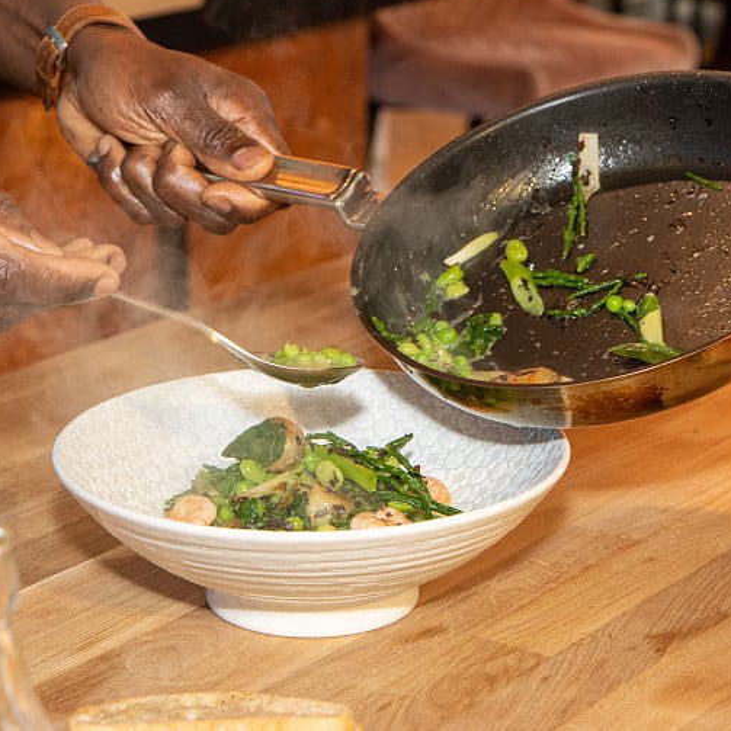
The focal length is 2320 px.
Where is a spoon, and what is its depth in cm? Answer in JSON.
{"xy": [253, 356], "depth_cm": 112.8}
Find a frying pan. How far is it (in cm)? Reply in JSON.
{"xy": [634, 228], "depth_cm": 119.7}
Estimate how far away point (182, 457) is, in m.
1.15
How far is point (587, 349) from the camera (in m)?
1.15
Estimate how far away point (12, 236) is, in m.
1.13
